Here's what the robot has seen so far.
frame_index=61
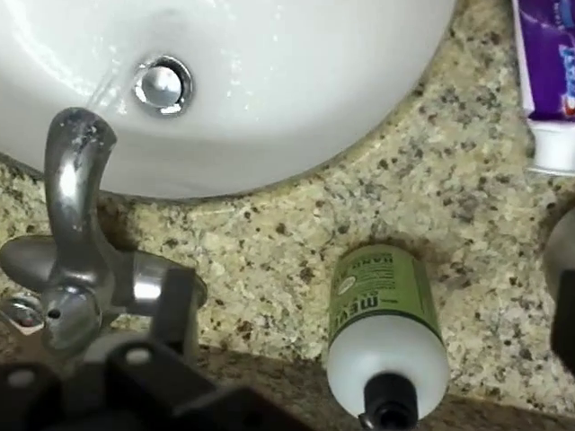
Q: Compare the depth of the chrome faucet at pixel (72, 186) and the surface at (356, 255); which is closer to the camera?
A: The chrome faucet at pixel (72, 186).
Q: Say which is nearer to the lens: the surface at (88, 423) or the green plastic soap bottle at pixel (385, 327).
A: Should be the surface at (88, 423).
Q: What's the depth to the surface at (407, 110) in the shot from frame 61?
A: Around 42.6 cm.
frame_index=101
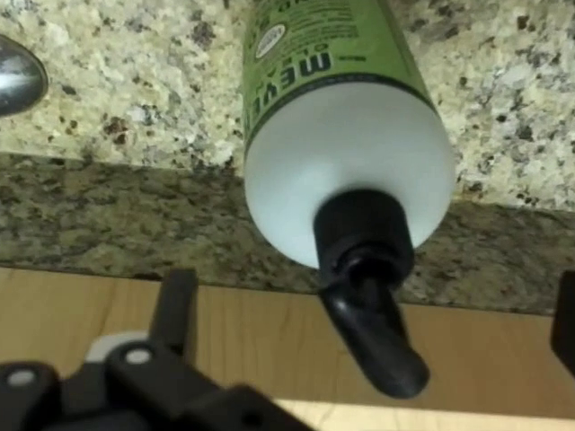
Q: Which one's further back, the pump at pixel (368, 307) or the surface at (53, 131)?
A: That's the surface at (53, 131).
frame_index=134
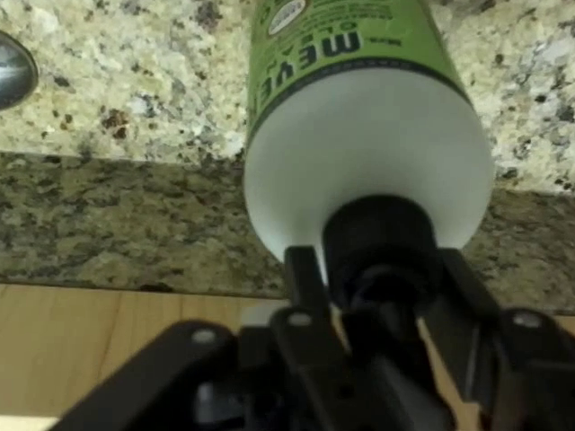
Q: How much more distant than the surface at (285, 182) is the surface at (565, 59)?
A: Roughly 10.8 cm farther from the camera.
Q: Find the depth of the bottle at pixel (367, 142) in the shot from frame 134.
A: The depth is 16.9 cm.
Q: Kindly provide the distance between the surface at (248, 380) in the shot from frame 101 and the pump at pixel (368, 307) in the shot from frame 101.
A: 9.4 cm or so.
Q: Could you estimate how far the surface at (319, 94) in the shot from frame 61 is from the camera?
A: Roughly 51.1 cm from the viewpoint.
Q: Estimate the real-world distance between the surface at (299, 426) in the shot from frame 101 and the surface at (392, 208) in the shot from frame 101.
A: Roughly 10.7 cm in a straight line.
